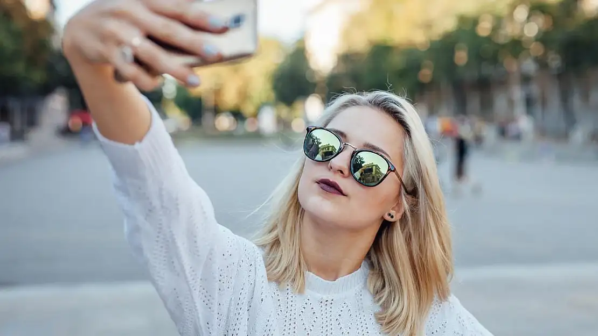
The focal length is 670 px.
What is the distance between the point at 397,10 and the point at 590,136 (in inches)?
957

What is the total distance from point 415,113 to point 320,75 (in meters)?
70.7

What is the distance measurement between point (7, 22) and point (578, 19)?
91.0 feet

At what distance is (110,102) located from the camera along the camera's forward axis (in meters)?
1.28

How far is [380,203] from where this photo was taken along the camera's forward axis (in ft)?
6.89

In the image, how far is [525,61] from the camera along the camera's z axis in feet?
133

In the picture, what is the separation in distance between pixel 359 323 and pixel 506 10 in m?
37.5

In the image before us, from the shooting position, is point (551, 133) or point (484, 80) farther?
point (484, 80)

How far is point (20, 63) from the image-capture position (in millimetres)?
31828

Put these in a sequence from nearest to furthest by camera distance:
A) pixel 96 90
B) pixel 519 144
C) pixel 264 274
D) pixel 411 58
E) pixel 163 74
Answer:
pixel 163 74
pixel 96 90
pixel 264 274
pixel 519 144
pixel 411 58

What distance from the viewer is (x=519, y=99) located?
4034cm

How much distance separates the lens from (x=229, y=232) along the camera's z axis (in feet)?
6.27

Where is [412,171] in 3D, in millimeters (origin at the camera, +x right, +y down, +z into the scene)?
(368, 10, 2172)

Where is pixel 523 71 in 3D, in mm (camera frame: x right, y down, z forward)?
(14800, -6396, 44375)

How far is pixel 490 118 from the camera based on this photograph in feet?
175

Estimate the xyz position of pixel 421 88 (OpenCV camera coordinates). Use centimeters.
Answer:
(1018, -658, 5591)

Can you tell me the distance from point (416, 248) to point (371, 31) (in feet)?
174

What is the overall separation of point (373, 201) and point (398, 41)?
50.7 metres

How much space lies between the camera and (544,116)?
44125 millimetres

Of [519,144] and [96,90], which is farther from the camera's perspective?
[519,144]

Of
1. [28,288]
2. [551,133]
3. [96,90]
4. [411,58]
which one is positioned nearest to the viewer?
[96,90]

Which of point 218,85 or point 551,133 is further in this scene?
point 218,85

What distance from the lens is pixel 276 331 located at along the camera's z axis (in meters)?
1.86
